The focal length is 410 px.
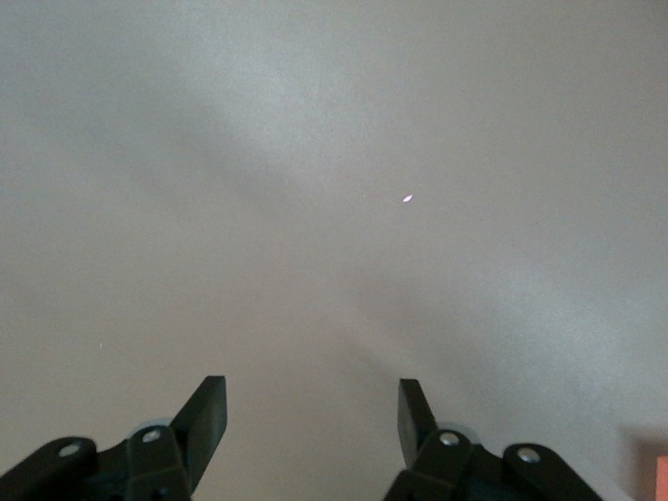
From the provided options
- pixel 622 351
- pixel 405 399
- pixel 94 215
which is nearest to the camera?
pixel 405 399

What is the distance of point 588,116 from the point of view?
32.5cm

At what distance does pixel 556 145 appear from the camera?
33.1 centimetres

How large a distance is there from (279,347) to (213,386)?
0.23m

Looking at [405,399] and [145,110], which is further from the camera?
[145,110]

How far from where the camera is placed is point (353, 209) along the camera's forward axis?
35.2 cm

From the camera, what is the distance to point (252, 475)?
39.5 centimetres

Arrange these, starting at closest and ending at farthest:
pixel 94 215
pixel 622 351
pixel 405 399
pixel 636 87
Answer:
pixel 405 399 < pixel 636 87 < pixel 622 351 < pixel 94 215

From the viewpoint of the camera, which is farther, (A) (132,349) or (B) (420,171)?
(A) (132,349)

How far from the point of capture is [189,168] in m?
0.36

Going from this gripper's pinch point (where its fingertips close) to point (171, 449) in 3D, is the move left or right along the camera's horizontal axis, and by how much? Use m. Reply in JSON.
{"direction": "left", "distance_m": 0.033}

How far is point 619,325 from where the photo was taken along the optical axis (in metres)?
0.35

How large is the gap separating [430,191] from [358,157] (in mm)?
68

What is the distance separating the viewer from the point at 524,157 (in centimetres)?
33.4

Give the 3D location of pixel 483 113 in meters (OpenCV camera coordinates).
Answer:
(0.121, -0.117, 0.332)

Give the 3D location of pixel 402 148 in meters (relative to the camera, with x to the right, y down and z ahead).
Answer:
(0.055, -0.090, 0.342)

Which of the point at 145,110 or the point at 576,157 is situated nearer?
the point at 576,157

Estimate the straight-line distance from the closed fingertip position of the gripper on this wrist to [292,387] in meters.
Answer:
0.23

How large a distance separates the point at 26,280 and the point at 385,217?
0.35 metres

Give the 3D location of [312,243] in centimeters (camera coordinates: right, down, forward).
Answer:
(-2.2, -1.0, 35.9)

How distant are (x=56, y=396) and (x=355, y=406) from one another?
0.30 m

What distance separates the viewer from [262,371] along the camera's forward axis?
0.38m

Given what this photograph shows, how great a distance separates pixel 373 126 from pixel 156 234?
8.59 inches

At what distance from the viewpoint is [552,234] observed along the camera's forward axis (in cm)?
34.0

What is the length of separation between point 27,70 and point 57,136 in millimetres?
61

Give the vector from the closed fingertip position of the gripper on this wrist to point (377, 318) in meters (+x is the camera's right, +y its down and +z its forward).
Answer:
(0.046, -0.005, 0.199)

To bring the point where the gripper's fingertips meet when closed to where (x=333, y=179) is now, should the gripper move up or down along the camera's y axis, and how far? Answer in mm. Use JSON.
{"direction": "up", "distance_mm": 128}
